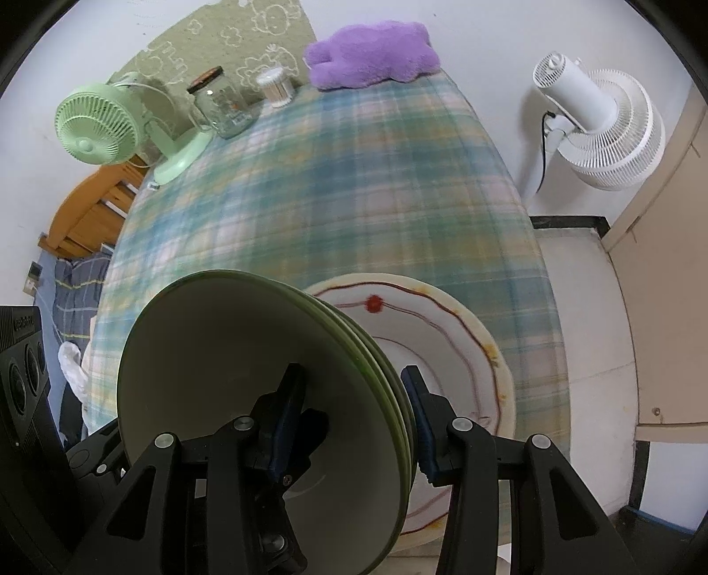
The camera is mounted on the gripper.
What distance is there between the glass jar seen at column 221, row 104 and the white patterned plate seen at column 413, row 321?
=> 18.3 inches
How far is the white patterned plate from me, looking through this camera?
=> 6.9 inches
